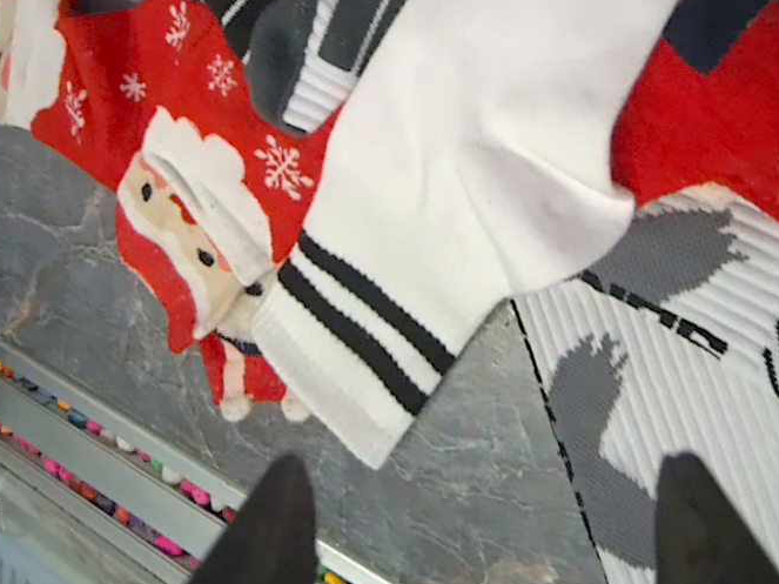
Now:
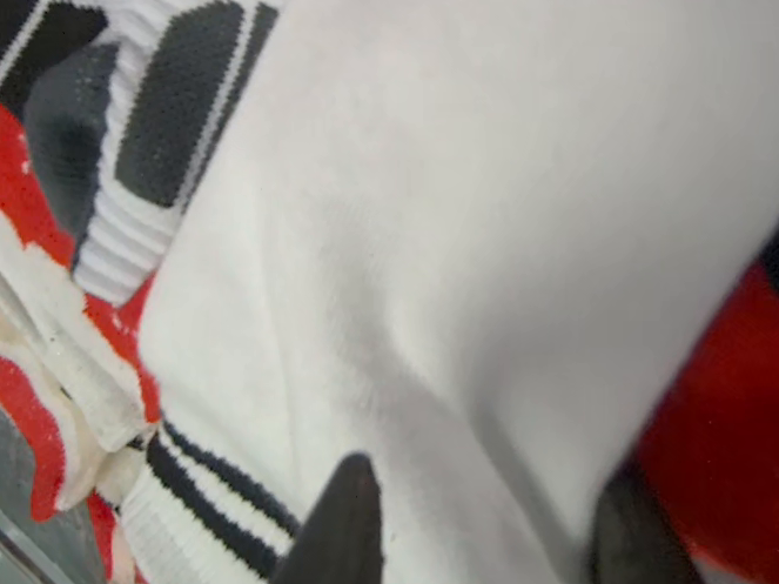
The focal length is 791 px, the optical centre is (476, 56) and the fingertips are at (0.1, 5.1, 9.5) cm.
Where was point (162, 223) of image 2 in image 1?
[345, 81]
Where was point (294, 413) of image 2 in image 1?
[427, 167]
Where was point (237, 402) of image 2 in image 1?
[386, 175]
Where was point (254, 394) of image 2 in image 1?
[398, 166]
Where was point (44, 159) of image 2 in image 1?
[260, 56]
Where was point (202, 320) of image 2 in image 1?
[368, 132]
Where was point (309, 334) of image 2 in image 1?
[445, 112]
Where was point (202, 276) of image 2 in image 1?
[370, 106]
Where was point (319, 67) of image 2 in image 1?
out of view
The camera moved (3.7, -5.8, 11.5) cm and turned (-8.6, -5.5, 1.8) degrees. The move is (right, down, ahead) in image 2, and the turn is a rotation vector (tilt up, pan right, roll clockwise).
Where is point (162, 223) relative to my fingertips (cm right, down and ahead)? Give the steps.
Match in image 1: (345, 81)
Lens distortion: small
Corrected for the turn = (345, 81) rotated by (8.6, 5.5, -1.8) degrees = (421, -35)
Disparity in x = 421 − 162 = 259 px
Pixels from centre = 421 − 476 = -55 px
Depth = (focal length × move right − pixels from centre × move ahead) / disparity = (791 × 3.7 − (-55) × 11.5) / 259 = (2926.7 − (-632.5)) / 259 = 3559.2 / 259 = 13.7 cm
Right of the camera ≈ -5.5 cm
Down from the camera ≈ 2.7 cm
From the fingertips = (right, down, depth) − fingertips = (-5.5, 2.7, 13.7) − (0.1, 5.1, 9.5) = (-5.6, -2.4, 4.2) cm
Would closing now pinch that exact spot? no
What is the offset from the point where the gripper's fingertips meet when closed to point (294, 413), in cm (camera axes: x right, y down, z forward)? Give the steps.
Match in image 1: (427, 167)
Lens distortion: small
Corrected for the turn = (427, 167) rotated by (8.6, 5.5, -1.8) degrees = (505, 48)
Disparity in y = 48 − 413 = -365 px
Pixels from centre = 48 − 56 = -8 px
Depth = (focal length × move down − pixels from centre × move ahead) / disparity = (791 × (-5.8) − (-8) × 11.5) / (-365) = (-4587.8 − (-92)) / (-365) = -4495.8 / (-365) = 12.3 cm
Right of the camera ≈ -2.8 cm
Down from the camera ≈ 5.2 cm
From the fingertips = (right, down, depth) − fingertips = (-2.8, 5.2, 12.3) − (0.1, 5.1, 9.5) = (-2.9, 0.1, 2.8) cm
Would closing now pinch that exact spot? no
